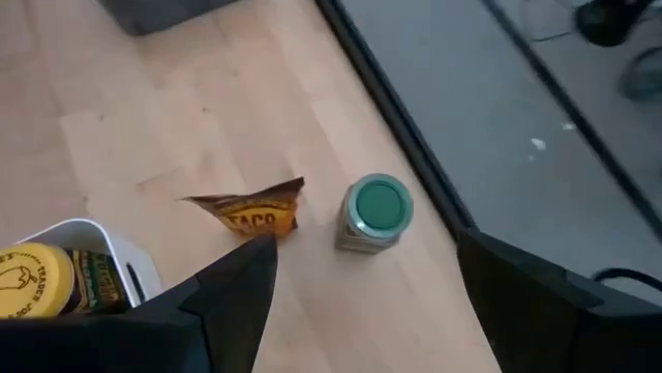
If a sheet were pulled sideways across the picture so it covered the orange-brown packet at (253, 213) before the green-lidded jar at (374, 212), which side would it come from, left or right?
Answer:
Left
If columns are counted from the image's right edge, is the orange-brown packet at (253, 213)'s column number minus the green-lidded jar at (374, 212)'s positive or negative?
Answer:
Positive
